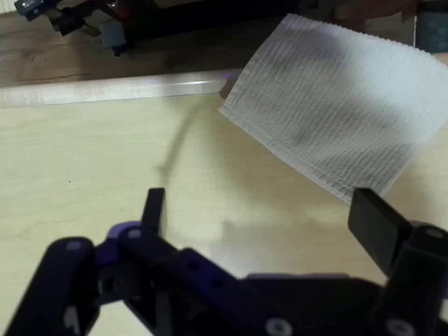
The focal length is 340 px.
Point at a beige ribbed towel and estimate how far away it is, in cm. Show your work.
Position in the image: (344, 97)
Endpoints: (262, 44), (417, 148)
Span in the image = √((417 − 262)² + (148 − 44)²) = 187 px
Physical span ≈ 21.1 cm
Distance from the camera = focal length × physical span ÷ span in the image = 340 × 21.1 ÷ 187 = 38.4 cm
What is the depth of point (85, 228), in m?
0.46
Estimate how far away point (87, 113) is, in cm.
42.8
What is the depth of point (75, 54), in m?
1.16
